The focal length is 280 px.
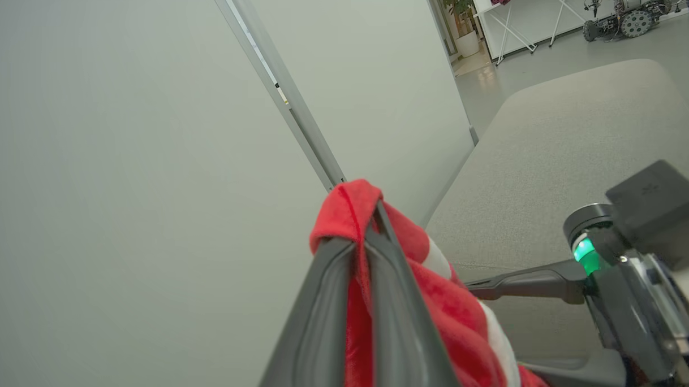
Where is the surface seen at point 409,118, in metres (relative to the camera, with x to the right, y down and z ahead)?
(0.262, -0.299, 1.082)

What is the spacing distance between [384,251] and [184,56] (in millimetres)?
636

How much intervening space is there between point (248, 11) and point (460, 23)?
4.373m

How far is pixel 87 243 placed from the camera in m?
0.435

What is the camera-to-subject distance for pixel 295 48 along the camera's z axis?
0.731m

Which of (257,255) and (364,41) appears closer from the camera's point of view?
(257,255)

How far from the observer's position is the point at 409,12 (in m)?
1.137

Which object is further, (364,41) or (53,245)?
(364,41)

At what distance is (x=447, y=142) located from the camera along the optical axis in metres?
1.285

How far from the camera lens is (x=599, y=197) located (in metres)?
0.470

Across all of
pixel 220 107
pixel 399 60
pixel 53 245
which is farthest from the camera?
pixel 399 60

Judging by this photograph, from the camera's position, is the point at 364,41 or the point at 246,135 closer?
the point at 246,135

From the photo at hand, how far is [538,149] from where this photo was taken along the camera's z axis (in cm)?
69.0

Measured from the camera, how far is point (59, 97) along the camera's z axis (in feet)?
1.344

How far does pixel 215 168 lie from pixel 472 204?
0.584 meters

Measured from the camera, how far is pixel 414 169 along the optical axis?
3.571ft

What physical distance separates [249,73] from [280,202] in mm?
315

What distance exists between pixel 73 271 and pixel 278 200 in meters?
0.386

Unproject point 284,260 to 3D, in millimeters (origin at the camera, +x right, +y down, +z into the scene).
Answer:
(-146, 163, 683)

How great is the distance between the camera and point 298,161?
2.399 ft

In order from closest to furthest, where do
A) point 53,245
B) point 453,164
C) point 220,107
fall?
point 53,245, point 220,107, point 453,164

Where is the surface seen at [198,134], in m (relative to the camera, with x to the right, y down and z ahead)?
(-0.296, -0.120, 0.560)

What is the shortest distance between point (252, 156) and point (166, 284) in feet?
1.014
